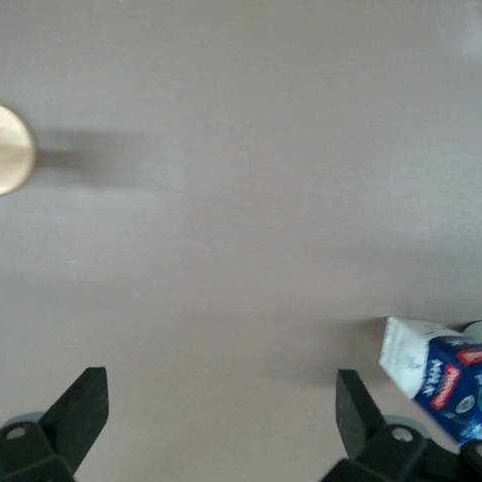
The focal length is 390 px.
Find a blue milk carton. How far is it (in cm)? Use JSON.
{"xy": [462, 381], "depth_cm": 37.2}
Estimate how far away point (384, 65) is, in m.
0.509
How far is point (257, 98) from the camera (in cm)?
51.6
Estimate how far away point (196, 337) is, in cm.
54.8
